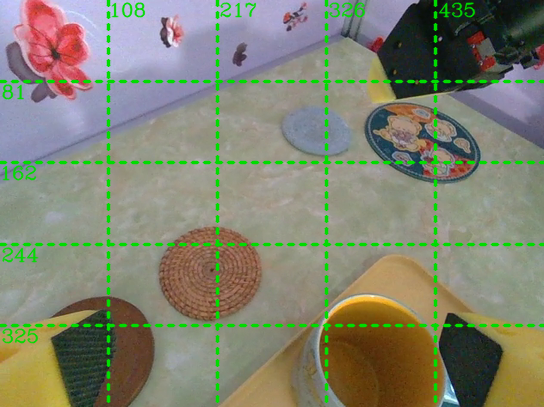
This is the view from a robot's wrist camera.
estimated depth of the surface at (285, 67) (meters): 0.624
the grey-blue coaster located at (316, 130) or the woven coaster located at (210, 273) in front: woven coaster
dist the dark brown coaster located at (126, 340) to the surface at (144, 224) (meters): 0.133
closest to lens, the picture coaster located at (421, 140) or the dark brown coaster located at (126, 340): dark brown coaster
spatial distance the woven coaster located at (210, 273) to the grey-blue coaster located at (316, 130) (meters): 0.277
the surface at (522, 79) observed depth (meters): 0.589
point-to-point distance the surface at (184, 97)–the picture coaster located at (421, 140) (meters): 0.393
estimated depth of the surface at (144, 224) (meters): 0.393
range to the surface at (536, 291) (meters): 0.391
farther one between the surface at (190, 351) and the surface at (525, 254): surface at (525, 254)
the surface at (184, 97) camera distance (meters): 0.562
